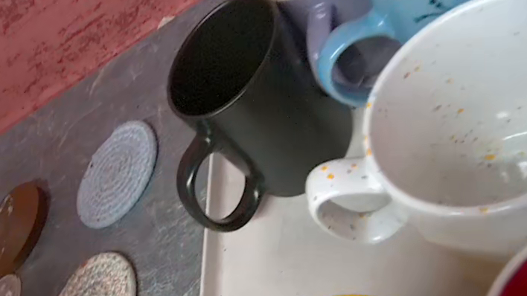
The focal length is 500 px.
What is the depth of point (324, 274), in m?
0.300
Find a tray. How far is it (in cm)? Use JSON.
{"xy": [262, 265], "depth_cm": 33.3}
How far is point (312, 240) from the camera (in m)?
0.316
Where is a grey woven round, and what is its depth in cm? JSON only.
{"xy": [117, 174], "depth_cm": 48.2}
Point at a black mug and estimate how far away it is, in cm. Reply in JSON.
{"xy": [248, 103], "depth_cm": 26.7}
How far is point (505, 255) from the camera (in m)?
0.185
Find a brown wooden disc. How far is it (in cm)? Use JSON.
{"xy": [14, 227], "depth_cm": 56.0}
